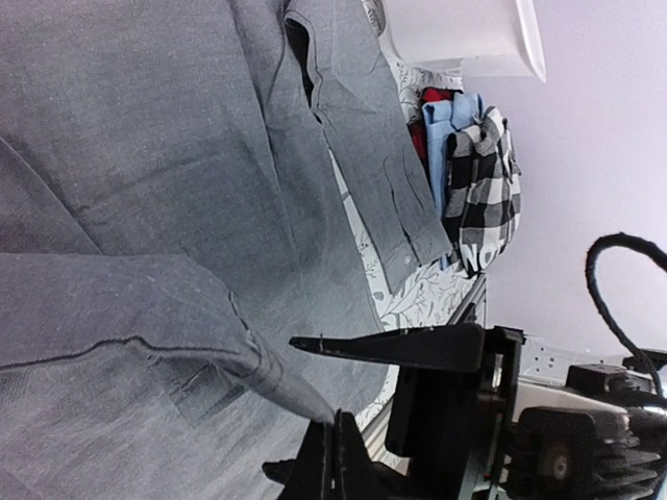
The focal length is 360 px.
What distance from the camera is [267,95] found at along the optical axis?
0.235 metres

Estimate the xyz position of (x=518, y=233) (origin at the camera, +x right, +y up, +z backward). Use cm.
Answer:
(40.7, 2.5, -69.7)

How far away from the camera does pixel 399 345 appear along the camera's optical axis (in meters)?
0.137

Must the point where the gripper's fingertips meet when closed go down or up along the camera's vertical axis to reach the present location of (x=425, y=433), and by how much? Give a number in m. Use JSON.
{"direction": "down", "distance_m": 0.045}

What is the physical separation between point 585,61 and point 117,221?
2.483ft

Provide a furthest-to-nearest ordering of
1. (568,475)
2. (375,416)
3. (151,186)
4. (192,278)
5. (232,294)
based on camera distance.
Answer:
(375,416), (232,294), (192,278), (151,186), (568,475)

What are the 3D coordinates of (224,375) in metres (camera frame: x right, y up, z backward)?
(-0.073, -0.090, -0.227)

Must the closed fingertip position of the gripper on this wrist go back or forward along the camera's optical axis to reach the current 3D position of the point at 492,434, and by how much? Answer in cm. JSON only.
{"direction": "forward", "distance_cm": 3.4}

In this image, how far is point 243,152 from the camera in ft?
0.748

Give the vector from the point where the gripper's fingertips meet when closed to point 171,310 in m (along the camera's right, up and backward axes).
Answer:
(-0.093, 0.014, -0.096)

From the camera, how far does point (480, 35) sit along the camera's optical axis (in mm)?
282

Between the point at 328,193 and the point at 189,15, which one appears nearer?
the point at 189,15

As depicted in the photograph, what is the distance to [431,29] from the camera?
0.312 m

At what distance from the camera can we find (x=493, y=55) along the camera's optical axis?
0.301m

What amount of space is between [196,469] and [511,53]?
1.458ft

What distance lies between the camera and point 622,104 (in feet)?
1.551

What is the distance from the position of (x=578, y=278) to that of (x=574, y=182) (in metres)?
0.208

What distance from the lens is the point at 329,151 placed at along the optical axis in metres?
0.308

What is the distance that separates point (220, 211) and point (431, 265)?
1.209ft

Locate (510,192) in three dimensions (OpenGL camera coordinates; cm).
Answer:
(26.8, 8.0, -48.2)

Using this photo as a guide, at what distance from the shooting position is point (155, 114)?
6.98 inches

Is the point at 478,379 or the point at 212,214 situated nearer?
the point at 478,379

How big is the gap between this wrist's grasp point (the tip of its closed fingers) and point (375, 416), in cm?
36.2

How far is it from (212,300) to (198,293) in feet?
0.039

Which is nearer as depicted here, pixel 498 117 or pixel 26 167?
pixel 26 167

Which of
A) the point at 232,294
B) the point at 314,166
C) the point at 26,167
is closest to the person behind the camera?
the point at 26,167

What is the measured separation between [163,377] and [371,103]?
316mm
